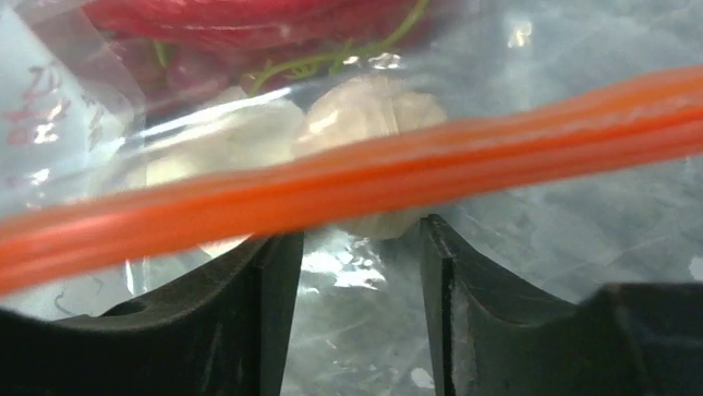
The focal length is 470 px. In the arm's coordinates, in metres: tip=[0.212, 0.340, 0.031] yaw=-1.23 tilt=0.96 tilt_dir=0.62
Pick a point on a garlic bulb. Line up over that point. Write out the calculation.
Garlic bulb: pixel (371, 108)
Where the gripper would land: (386, 219)
Error right in the picture ≈ 0.009 m (as if seen from straight overhead; perspective puts the point's pixel left of the landing spot)
Error up in the picture ≈ 0.035 m
Picture right, in the arm's axes = (cos(yaw), sin(yaw)) = (cos(-1.23), sin(-1.23)) = (0.334, -0.942)
Picture up, in the arm's axes = (-sin(yaw), cos(yaw)) = (0.942, 0.334)
Move = error right × picture right + error up × picture up = 0.009 × (0.334, -0.942) + 0.035 × (0.942, 0.334) = (0.036, 0.003) m
Target = tip + move = (0.212, 0.340) + (0.036, 0.003) = (0.248, 0.343) m
Length of the move = √(0.036² + 0.003²) = 0.036 m
Lined up before the move (within 0.02 m)? 0.036 ≥ 0.02, so no
